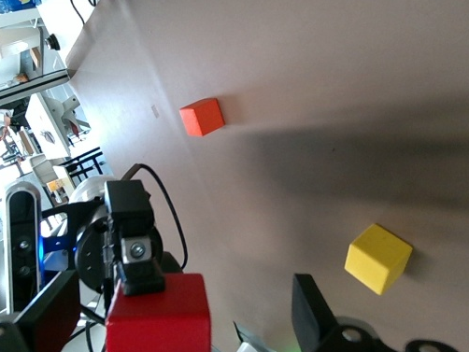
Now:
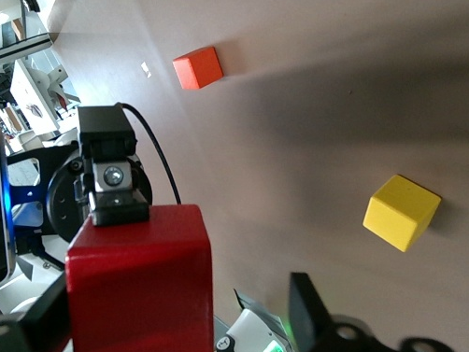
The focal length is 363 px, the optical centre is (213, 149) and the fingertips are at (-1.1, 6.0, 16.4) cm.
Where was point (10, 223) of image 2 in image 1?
[42, 270]
